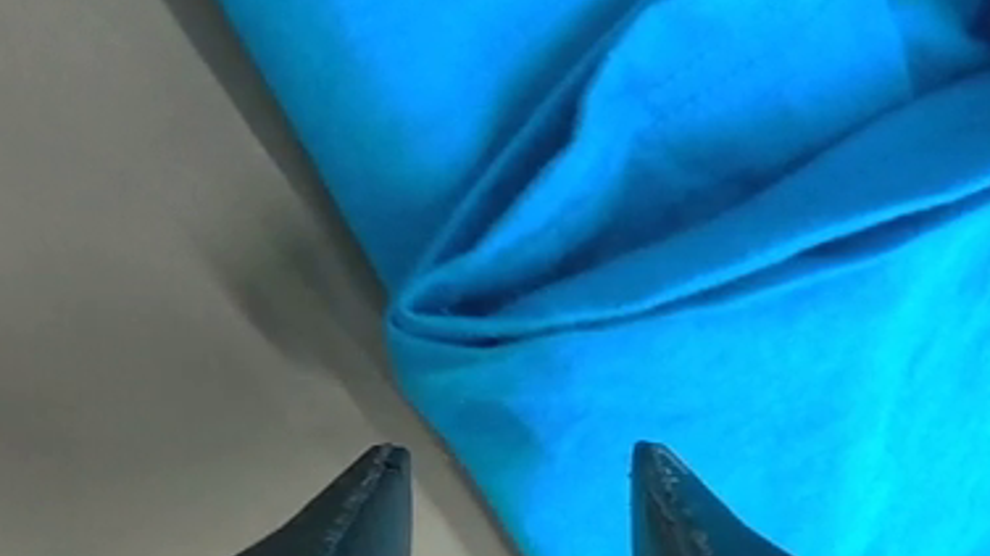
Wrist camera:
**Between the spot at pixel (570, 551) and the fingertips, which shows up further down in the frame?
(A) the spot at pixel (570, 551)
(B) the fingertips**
A

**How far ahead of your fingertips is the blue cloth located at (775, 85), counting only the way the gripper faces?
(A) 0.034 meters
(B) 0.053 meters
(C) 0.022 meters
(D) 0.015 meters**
B

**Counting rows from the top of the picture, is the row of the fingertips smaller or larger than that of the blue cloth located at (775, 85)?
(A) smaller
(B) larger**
B

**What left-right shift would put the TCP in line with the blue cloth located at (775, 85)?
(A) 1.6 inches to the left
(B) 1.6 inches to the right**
B

